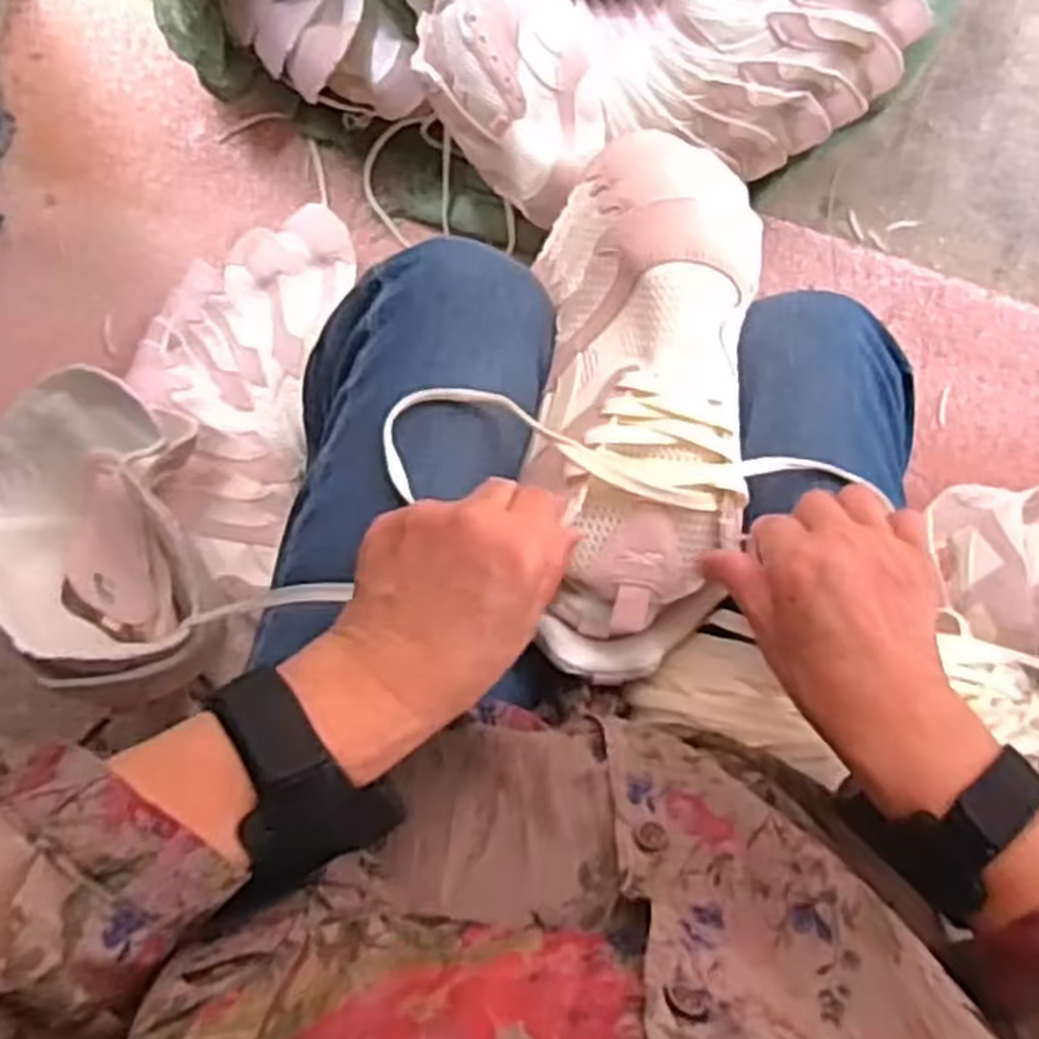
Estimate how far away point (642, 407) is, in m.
0.436
